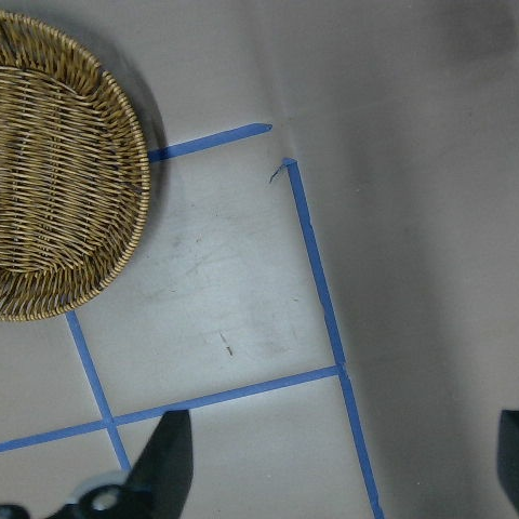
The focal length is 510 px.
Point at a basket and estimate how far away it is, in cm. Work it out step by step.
Pixel: (43, 134)
Edges: (47, 25), (47, 317)
Span in pixels = 317 - 25 = 292 px
True span ~ 23.2 cm
Depth = focal length * true span / span in pixels = 510 * 23.2 / 292 = 40.5 cm
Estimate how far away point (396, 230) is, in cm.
44.9
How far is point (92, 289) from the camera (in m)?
0.425
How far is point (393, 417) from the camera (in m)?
0.488
